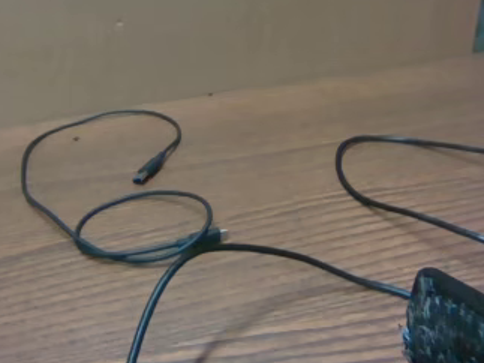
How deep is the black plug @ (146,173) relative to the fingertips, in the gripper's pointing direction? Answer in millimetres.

About 337 millimetres

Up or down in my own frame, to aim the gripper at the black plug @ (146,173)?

Down

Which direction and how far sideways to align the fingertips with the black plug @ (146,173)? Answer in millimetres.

Left: 30 millimetres

